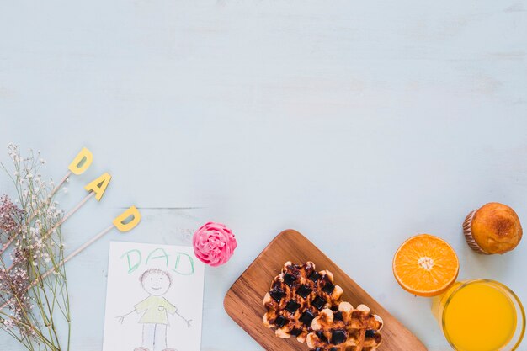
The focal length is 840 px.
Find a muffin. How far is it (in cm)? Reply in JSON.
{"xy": [492, 229], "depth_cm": 91.6}
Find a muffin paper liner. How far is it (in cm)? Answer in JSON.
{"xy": [470, 233], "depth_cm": 94.3}
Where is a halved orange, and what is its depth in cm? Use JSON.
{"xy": [425, 265], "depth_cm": 92.6}
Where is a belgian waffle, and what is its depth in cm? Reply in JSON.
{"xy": [299, 299], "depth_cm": 92.7}
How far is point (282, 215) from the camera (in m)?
0.972
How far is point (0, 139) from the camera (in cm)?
98.7
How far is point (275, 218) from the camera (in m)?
0.972
